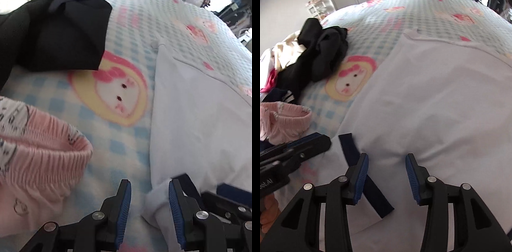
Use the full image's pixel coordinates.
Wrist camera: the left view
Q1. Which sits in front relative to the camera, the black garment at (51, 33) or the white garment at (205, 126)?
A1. black garment

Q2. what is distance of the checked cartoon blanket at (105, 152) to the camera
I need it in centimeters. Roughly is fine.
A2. 14

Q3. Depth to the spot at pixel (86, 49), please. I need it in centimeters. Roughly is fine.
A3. 16

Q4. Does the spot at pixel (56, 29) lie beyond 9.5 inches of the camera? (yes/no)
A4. No

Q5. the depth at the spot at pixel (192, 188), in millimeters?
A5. 124

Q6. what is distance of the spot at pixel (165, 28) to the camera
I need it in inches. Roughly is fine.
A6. 17

